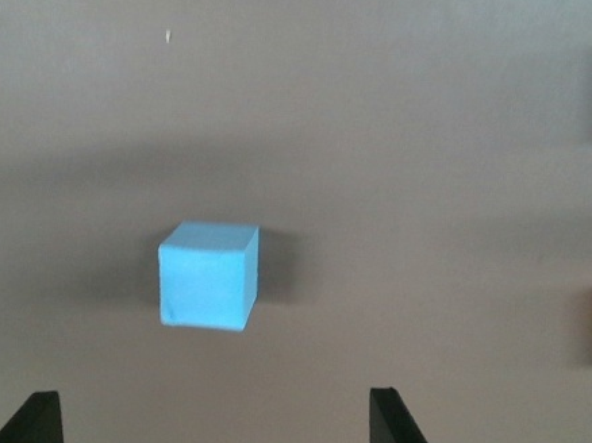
remaining fingertip advance to the blue block at (210, 259)? Tell me briefly.
Answer:
Approximately 19.1 centimetres.
How far must the end effector travel sideways and vertically to aim directly at the blue block at (210, 259)? Answer in a sentence.
Answer:
Correction is 1.5 centimetres to the left and 0.3 centimetres up.
